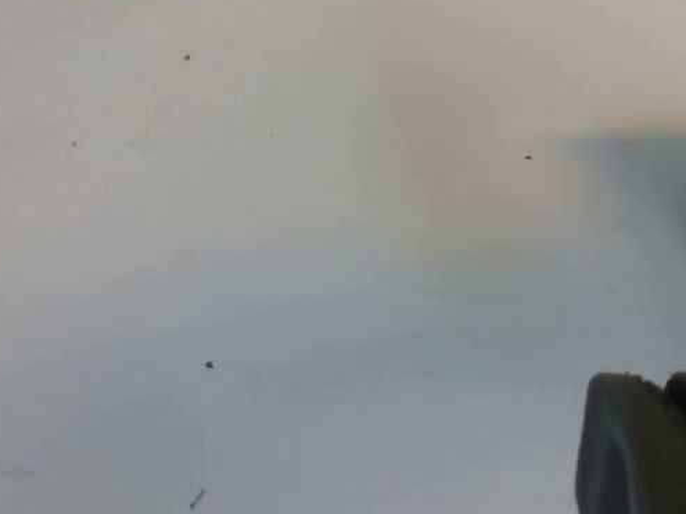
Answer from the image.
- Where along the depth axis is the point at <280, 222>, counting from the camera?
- 316 mm.
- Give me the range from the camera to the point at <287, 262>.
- 297 mm.
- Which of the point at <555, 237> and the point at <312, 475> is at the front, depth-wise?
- The point at <312, 475>.
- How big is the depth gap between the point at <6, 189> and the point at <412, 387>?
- 68 mm.
